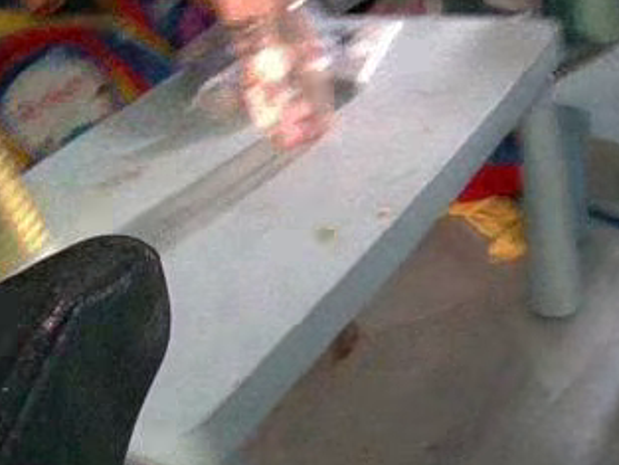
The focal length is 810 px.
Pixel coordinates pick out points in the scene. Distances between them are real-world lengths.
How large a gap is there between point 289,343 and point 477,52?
0.480 m

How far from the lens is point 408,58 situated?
95.3cm

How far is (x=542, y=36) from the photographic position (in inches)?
35.95

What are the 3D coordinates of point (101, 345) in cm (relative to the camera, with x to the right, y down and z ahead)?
(-2.1, 1.1, 8.2)

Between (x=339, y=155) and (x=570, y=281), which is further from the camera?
(x=570, y=281)

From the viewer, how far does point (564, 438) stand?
3.061ft

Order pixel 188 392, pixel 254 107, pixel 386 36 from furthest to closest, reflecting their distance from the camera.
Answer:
pixel 386 36 > pixel 254 107 > pixel 188 392

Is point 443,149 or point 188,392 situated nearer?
point 188,392

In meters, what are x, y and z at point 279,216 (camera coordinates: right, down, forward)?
(-0.027, -0.014, 0.745)

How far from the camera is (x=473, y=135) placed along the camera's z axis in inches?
31.13

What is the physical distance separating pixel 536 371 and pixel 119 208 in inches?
22.34

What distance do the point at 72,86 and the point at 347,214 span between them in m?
0.591

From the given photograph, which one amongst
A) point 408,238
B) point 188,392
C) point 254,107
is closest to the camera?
point 188,392

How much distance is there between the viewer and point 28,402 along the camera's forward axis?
0.067m

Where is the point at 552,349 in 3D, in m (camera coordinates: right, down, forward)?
(0.327, 0.158, 1.048)

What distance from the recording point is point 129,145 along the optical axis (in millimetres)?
953

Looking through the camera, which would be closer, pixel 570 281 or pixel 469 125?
pixel 469 125

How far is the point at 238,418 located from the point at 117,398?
0.506m

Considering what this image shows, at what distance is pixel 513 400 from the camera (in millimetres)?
999

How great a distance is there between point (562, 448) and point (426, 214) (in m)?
0.385

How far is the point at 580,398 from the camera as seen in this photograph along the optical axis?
0.971 m

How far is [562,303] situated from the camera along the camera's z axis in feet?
3.520

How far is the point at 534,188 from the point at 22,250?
0.607m
